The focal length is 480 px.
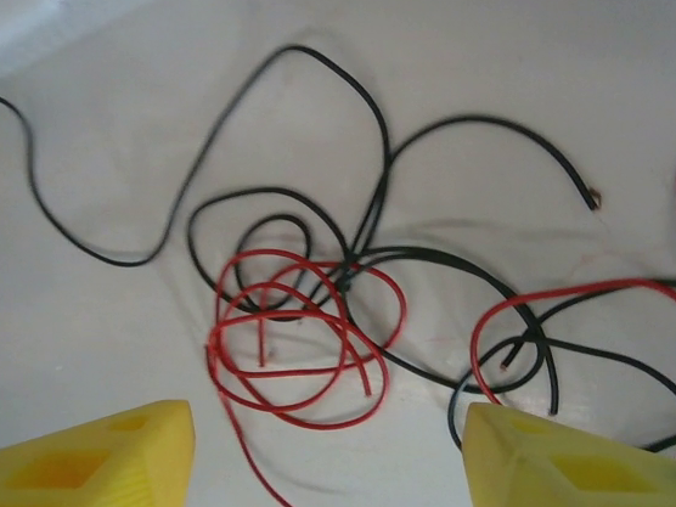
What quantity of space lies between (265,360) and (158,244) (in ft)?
0.310

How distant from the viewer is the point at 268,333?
0.892ft

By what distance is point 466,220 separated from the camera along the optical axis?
0.225 m

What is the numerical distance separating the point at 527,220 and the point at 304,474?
0.193m

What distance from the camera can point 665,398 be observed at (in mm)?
214

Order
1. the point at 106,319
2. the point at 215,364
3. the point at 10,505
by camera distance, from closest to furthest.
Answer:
the point at 10,505 < the point at 215,364 < the point at 106,319

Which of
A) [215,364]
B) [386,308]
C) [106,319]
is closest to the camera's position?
[386,308]

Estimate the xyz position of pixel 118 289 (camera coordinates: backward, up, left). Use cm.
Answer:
(-30.1, -2.3, 14.1)

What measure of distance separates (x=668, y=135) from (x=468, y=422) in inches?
6.59

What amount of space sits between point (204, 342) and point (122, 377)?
0.253ft

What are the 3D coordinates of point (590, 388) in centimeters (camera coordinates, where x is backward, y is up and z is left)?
(-22.3, -6.2, -11.7)

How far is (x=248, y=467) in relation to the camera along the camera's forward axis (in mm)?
297

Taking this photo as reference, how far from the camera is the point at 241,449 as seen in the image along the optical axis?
11.65 inches

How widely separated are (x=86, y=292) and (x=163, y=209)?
89mm

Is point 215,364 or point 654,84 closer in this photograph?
point 654,84

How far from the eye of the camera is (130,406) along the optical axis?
319 millimetres

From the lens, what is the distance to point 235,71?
0.245 metres

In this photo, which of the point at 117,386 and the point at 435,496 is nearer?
the point at 435,496

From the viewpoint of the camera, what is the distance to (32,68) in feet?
0.941

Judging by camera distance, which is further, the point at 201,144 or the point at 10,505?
the point at 201,144

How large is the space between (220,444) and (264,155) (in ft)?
0.604

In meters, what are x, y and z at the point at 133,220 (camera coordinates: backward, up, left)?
(-0.286, 0.020, 0.125)

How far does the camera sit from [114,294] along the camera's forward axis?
30.3 centimetres
